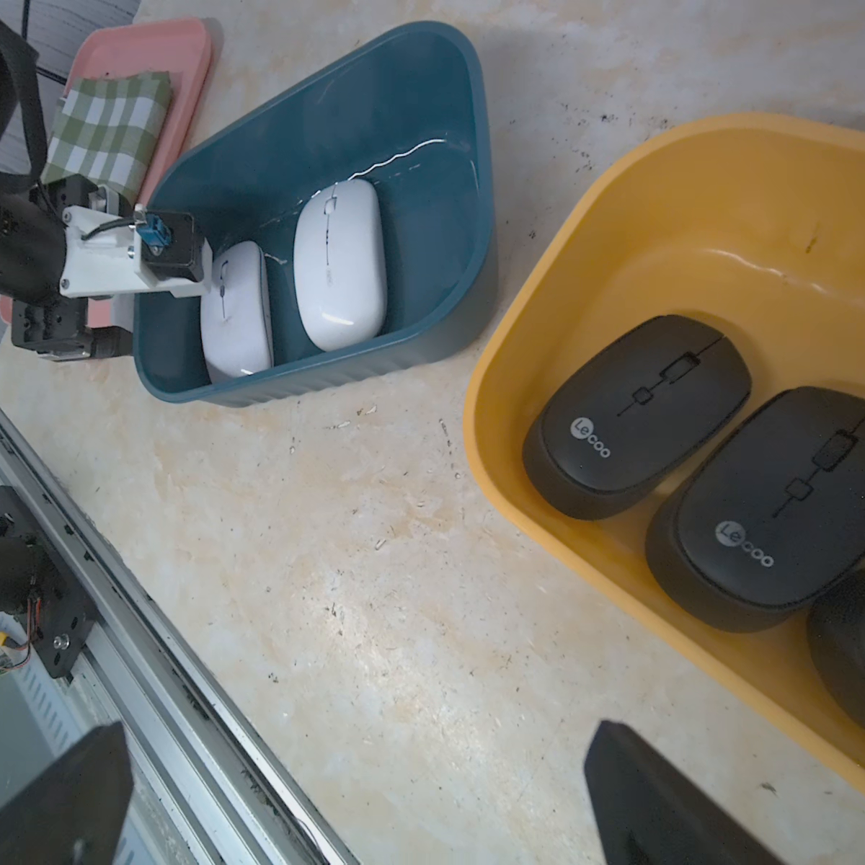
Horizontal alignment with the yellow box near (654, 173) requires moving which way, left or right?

Right, judging by the image.

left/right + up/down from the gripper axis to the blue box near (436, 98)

Move 3.9 cm right and 13.2 cm up.

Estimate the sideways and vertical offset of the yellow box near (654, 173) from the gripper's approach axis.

You'd move 11.4 cm right and 9.4 cm up.

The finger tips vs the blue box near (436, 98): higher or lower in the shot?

The finger tips are lower in the shot.

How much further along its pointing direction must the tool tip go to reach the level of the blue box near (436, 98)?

26.8 cm or so.

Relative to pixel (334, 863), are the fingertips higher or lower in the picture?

In the picture, the fingertips appear higher than pixel (334, 863).

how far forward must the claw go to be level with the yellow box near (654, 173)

Approx. 15.7 cm.

